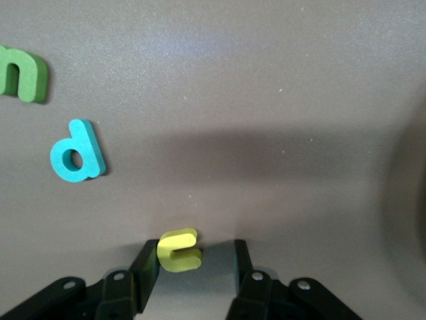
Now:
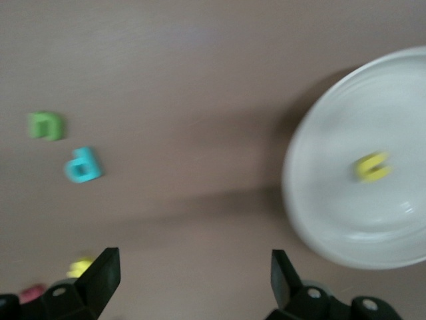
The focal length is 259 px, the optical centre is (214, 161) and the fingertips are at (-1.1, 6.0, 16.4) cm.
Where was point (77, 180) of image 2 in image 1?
[69, 177]
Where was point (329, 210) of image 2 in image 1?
out of view
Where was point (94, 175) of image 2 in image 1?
[92, 171]
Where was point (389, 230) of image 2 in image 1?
out of view
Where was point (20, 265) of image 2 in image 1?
out of view
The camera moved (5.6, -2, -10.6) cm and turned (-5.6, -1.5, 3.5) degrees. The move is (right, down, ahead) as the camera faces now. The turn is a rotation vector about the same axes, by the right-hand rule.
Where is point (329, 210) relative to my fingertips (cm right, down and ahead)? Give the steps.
In image 1: out of view, so can't triangulate
Depth by eye ≈ 25.4 cm
Right of the camera ≈ 11.4 cm
Down from the camera ≈ 4.9 cm
Offset = (right, down, depth) - fingertips = (11.4, 4.9, 25.4) - (-1.1, 6.0, 16.4) = (12.5, -1.1, 9.0) cm
Is that point where the fingertips would close? no
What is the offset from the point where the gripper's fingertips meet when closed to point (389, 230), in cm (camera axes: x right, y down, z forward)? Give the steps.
In image 1: out of view, so can't triangulate
Depth by eye ≈ 26.0 cm
Right of the camera ≈ 17.8 cm
Down from the camera ≈ 7.1 cm
Offset = (right, down, depth) - fingertips = (17.8, 7.1, 26.0) - (-1.1, 6.0, 16.4) = (18.9, 1.1, 9.6) cm
Is that point where the fingertips would close? no
